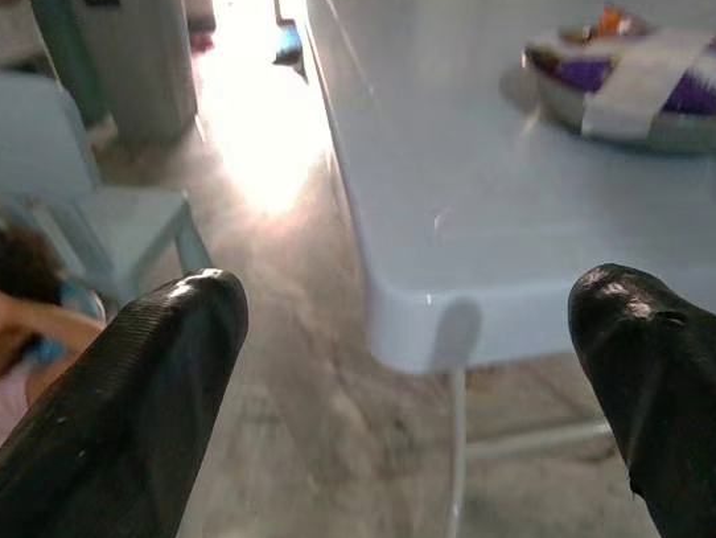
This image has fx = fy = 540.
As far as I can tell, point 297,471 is 930 mm from the camera.
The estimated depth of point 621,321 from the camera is 83 mm.
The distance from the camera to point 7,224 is 840 mm.
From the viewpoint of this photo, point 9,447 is 59 mm away.
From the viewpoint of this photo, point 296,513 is 876 mm away.
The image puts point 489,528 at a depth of 843 mm.
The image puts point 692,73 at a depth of 277 mm.
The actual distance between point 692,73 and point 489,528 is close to 769 mm.
